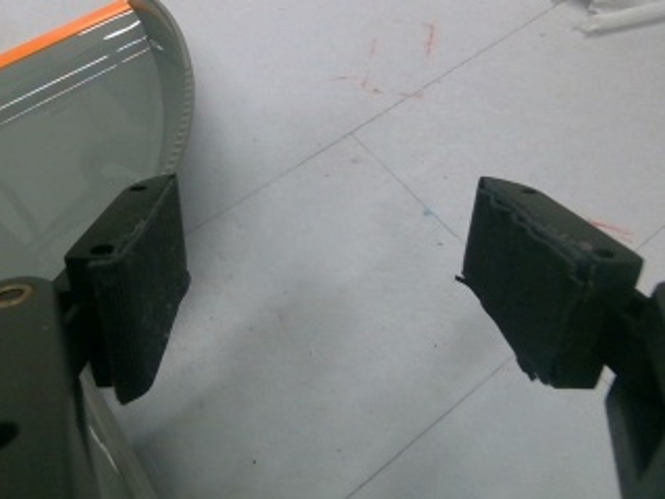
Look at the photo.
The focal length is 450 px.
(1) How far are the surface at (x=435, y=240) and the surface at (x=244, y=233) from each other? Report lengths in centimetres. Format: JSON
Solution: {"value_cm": 6.4}
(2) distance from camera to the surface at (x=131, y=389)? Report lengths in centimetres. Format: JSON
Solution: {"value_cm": 8.1}
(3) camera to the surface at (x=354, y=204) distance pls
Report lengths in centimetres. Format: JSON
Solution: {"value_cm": 15.7}
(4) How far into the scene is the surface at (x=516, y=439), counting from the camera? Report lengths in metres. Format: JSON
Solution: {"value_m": 0.124}
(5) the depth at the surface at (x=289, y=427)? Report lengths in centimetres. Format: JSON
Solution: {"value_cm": 12.5}
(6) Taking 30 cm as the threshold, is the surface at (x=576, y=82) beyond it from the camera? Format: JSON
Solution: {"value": false}
